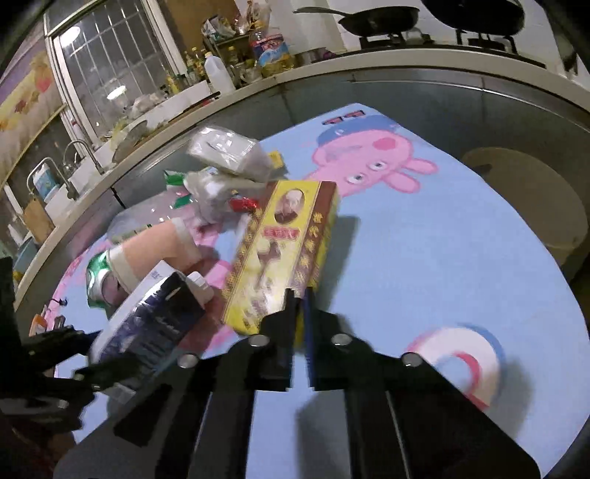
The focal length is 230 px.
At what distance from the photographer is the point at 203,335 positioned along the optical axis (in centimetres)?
17.0

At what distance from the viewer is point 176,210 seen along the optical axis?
0.23 metres

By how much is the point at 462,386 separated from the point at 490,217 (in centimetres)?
14.7

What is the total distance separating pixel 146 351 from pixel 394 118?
2.316 ft

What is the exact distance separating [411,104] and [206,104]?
0.72 metres

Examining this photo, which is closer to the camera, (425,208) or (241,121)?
(425,208)

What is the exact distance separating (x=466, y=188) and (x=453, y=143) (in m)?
0.38

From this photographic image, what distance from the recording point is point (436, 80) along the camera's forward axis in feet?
1.16

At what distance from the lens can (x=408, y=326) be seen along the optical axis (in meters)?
0.13

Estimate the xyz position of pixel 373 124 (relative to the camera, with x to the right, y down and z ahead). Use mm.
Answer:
(129, -194, 329)

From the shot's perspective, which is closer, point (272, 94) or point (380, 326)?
point (380, 326)

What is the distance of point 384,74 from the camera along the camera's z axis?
17.78 inches

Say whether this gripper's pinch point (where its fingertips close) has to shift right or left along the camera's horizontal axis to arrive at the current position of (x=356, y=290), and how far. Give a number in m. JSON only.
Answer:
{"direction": "right", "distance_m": 0.043}

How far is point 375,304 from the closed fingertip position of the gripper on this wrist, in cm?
5.9

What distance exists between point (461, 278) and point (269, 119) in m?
0.91

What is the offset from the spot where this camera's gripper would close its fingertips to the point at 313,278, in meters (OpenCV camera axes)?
(0.009, -0.014, 0.003)

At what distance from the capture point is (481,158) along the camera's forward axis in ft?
0.87

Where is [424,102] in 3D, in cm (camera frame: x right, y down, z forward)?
(32.0, -34.3, 42.1)

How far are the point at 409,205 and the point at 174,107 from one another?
50.66 inches

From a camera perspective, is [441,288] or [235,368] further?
[441,288]

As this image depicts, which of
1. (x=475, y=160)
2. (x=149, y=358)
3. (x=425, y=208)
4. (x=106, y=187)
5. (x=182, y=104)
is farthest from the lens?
(x=182, y=104)

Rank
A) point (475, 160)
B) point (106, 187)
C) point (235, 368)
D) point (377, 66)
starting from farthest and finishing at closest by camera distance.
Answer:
point (106, 187) > point (377, 66) > point (475, 160) > point (235, 368)

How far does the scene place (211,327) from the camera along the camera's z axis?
17.3 centimetres

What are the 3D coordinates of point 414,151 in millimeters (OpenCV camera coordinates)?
(152, -115, 248)

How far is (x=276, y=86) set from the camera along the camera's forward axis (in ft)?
2.56

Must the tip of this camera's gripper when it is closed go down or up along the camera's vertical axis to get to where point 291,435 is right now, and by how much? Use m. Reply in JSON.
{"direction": "down", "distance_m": 0.088}

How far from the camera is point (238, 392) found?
53mm
